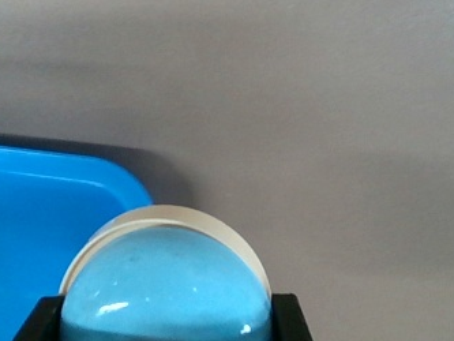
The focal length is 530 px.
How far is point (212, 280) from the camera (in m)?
0.13
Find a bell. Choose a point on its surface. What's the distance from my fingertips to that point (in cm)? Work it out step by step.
Where the fingertips would meet: pixel (167, 317), depth ≈ 16.4 cm
Bell: pixel (172, 321), depth ≈ 12.1 cm
Forward = object depth − fingertip depth = 12.1 − 16.4 = -4.3 cm
Right of the fingertips ≈ 0.4 cm
Down from the fingertips ≈ -1.5 cm
Distance = √(forward² + right² + down²) = √((-4.3)² + 0.4² + (-1.5)²) = 4.6 cm
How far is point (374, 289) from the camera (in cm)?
28.3
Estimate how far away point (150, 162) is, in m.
0.29
